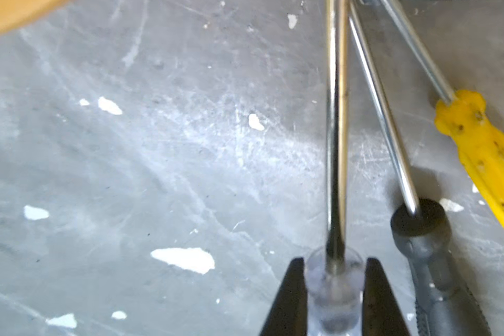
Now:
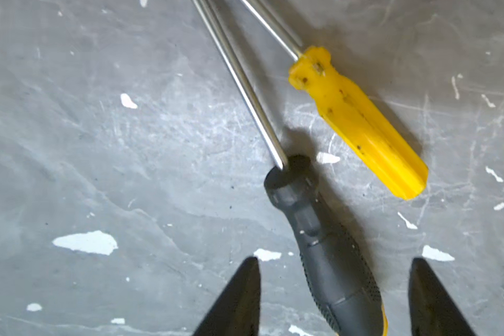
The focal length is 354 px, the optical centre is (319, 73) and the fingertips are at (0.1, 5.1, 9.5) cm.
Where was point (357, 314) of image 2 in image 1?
out of view
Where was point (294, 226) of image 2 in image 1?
[419, 276]
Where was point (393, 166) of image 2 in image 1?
out of view
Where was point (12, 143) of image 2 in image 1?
[132, 150]
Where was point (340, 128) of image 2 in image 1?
[485, 182]
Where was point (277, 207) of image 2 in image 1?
[405, 255]
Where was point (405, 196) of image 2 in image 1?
out of view
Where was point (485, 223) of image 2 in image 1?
out of view
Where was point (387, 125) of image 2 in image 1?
out of view
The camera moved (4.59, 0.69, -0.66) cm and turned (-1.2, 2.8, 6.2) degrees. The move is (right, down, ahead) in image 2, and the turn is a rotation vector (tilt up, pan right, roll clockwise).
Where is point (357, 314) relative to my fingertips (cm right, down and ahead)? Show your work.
Same point in image 1: out of view, so can't triangulate
Estimated depth ≈ 14.0 cm
Right of the camera ≈ 1.5 cm
Down from the camera ≈ 8.9 cm
From the fingertips = (right, down, depth) − fingertips = (1.5, 8.9, 14.0) − (0.1, 5.1, 9.5) = (1.4, 3.8, 4.5) cm
If I closed now, would that point be between the fingertips? no
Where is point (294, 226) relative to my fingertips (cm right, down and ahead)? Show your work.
Same point in image 1: (419, 276)
Lens distortion: small
Corrected for the turn = (419, 276) rotated by (1.2, -2.8, -6.2) degrees = (420, 253)
Parallax in x = 420 − 294 = 126 px
Pixels from centre = 420 − 319 = 101 px
Depth = (focal length × move right − pixels from centre × move ahead) ÷ parallax = (354 × 4.59 − 101 × (-0.66)) ÷ 126 = (1624.86 − (-66.66)) ÷ 126 = 1691.52 ÷ 126 = 13.4 cm
Right of the camera ≈ -1.0 cm
Down from the camera ≈ 5.4 cm
From the fingertips = (right, down, depth) − fingertips = (-1.0, 5.4, 13.4) − (0.1, 5.1, 9.5) = (-1.1, 0.3, 3.9) cm
If I closed now, would that point be between the fingertips? no
